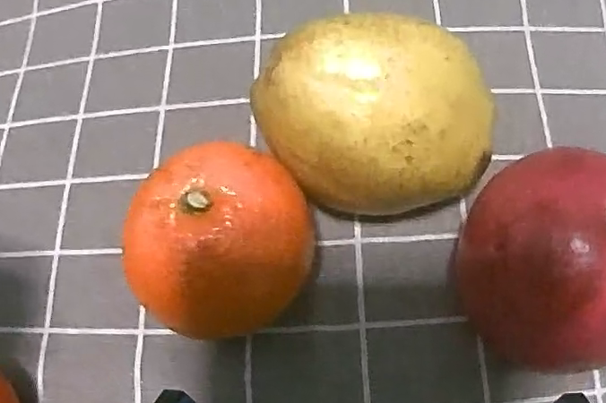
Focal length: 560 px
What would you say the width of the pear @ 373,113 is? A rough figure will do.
3 inches.
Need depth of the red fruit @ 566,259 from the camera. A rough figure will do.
5 inches.
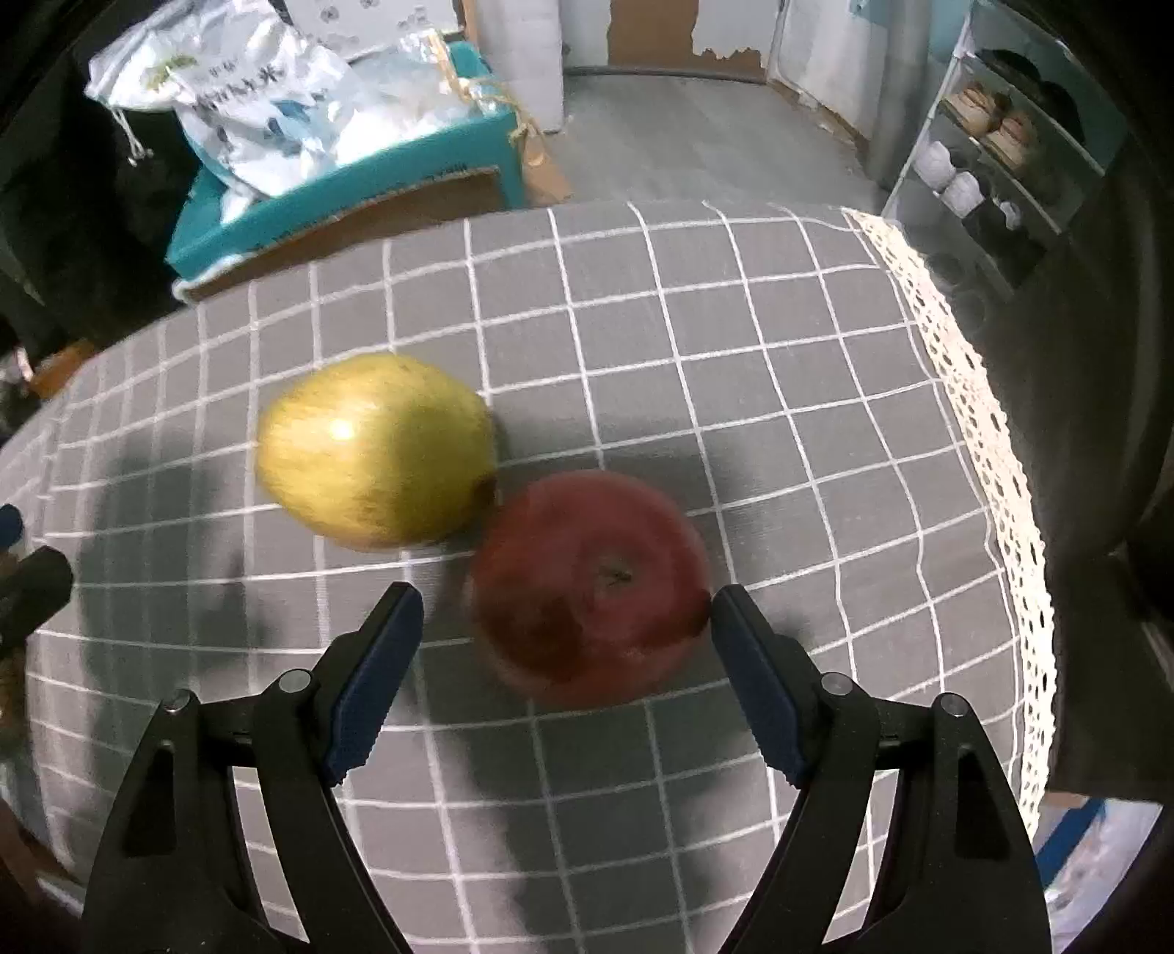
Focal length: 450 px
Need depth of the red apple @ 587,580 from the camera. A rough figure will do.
4 inches.
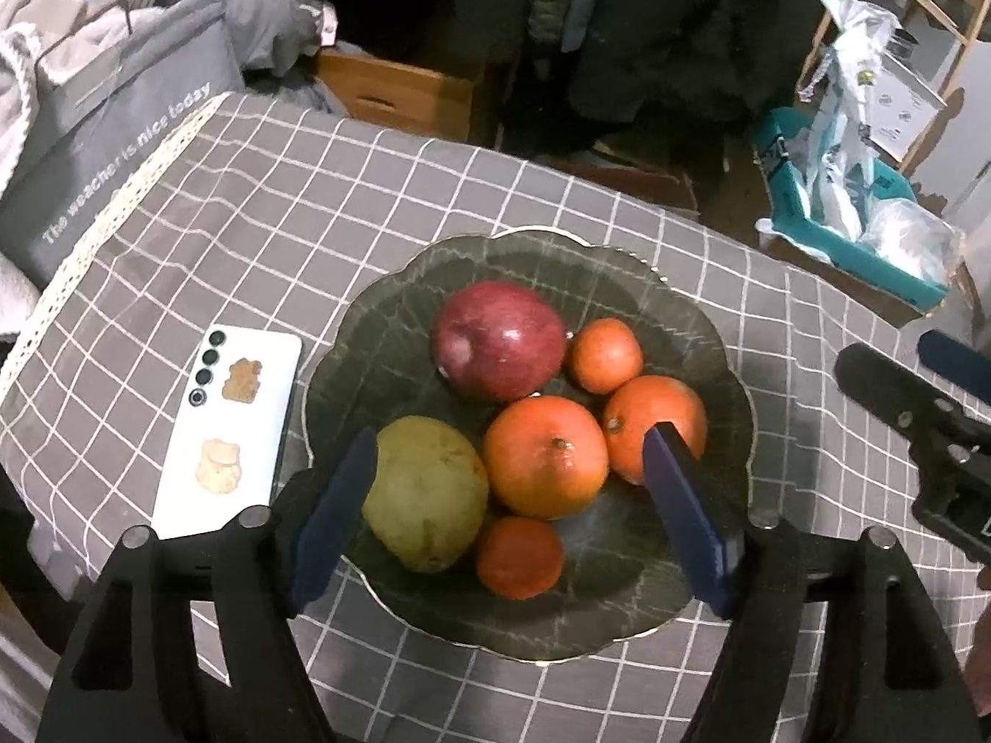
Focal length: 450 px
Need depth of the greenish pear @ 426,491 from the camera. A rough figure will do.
7 inches.
